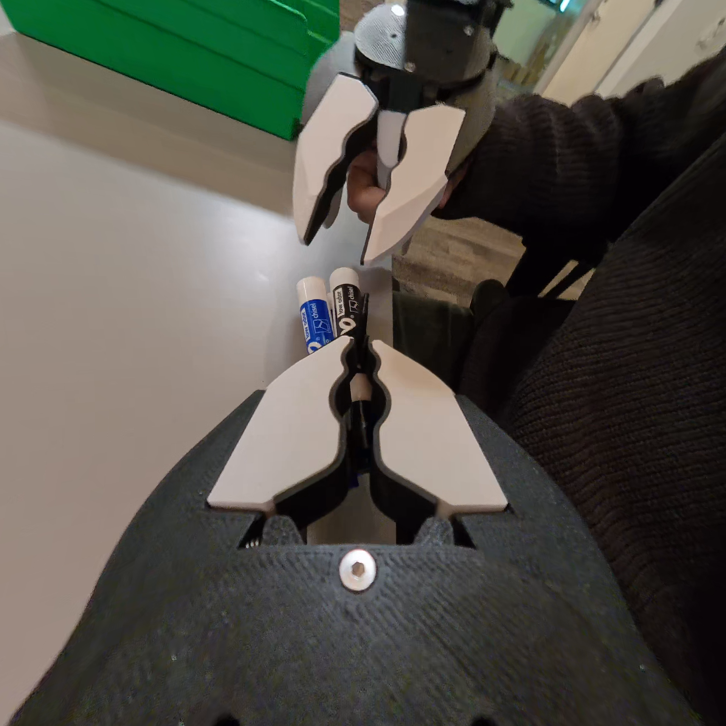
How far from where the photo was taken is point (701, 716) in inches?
5.63

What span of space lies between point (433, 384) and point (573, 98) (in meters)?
3.83

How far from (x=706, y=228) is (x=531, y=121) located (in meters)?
0.17

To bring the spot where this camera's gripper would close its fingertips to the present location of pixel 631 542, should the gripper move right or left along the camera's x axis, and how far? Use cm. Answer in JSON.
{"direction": "right", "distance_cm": 14.6}

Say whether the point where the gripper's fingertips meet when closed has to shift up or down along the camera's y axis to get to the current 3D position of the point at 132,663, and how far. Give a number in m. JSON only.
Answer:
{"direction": "down", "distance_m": 0.049}

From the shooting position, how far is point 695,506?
0.15 metres

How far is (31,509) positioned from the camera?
4.94 inches

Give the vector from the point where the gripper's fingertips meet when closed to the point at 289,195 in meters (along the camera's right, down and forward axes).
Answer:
(-0.069, -0.152, 0.149)

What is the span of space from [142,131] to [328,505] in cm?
36.7

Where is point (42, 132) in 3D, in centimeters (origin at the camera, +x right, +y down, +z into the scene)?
(-24.8, -17.9, 23.6)

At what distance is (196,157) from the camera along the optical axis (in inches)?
10.95

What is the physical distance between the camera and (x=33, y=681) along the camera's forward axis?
0.10 metres

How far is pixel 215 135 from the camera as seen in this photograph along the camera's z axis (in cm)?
30.6

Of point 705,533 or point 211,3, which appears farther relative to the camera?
point 211,3

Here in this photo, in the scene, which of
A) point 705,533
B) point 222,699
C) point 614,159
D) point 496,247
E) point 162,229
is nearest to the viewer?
point 222,699

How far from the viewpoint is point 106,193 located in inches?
8.80

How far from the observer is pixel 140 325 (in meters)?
0.18

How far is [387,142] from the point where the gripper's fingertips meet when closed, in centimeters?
13.4

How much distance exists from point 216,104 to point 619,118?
1.320 feet

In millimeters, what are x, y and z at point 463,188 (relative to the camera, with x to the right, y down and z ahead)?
(90, -157, 274)

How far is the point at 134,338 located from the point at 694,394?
0.31 meters

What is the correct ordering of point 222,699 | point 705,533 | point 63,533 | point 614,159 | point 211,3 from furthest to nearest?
point 614,159
point 211,3
point 705,533
point 63,533
point 222,699

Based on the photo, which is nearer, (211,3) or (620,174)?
(211,3)

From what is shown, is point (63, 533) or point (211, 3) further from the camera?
point (211, 3)

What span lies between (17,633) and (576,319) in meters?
0.33

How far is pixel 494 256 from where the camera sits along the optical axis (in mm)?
1775

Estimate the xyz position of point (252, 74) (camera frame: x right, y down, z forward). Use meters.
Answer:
(-0.107, -0.279, 0.295)
